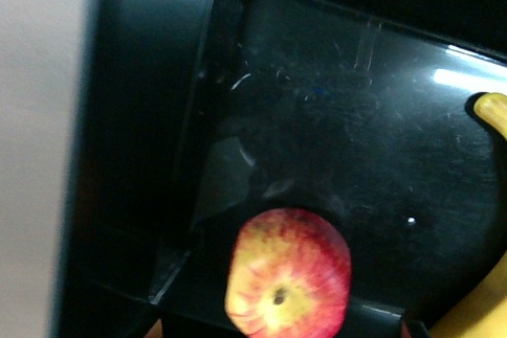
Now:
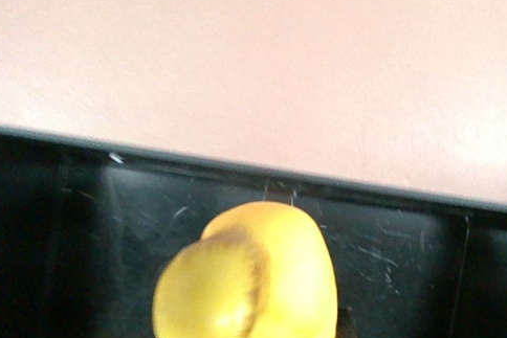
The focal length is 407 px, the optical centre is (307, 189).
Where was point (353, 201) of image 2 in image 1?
out of view
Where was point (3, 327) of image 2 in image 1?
[149, 174]
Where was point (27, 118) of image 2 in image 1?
out of view
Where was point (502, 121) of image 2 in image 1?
out of view
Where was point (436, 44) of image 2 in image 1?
out of view
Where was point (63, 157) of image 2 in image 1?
out of view
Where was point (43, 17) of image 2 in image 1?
out of view
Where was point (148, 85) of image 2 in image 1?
out of view
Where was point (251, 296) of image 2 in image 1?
out of view
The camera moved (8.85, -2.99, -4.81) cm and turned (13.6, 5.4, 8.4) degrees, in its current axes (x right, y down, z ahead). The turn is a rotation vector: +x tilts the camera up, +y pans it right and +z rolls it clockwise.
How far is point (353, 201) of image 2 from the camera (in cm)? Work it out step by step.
Match in image 1: out of view, so can't triangulate
Estimated depth ≈ 29.6 cm
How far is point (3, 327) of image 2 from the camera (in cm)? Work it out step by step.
Match in image 1: (149, 174)
Lens distortion: small
With the camera's turn undone = (149, 174) rotated by (-13.6, -5.4, -8.4) degrees = (105, 301)
Parallax in x = 105 - 3 = 102 px
Pixels from centre = 105 - 307 = -202 px
Depth = (focal length × move right - pixels from centre × move ahead) / parallax = (407 × 8.85 - (-202) × (-4.81)) / 102 = (3601.95 - 971.62) / 102 = 2630.33 / 102 = 25.8 cm
